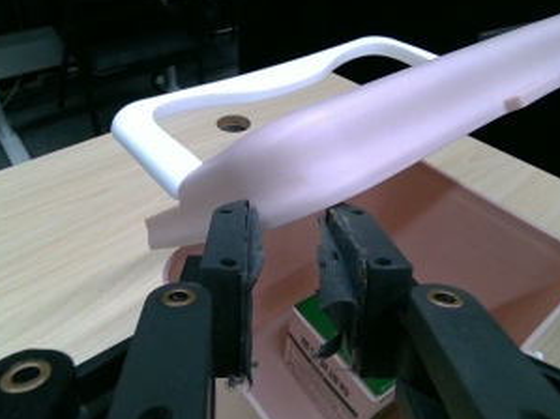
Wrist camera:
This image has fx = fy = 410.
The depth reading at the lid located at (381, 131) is 12.3 centimeters.
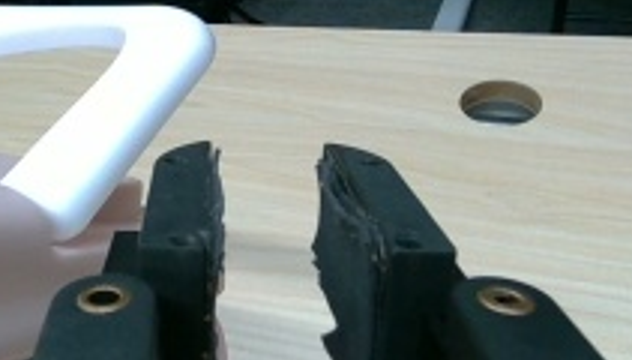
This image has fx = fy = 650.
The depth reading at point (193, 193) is 8.6 centimeters.
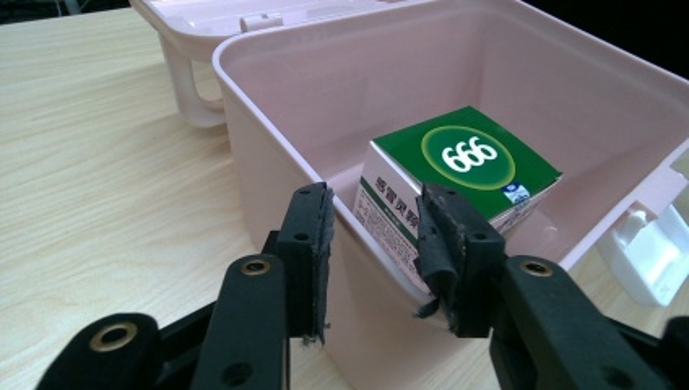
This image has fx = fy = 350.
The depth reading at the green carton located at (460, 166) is 19.5 centimeters.
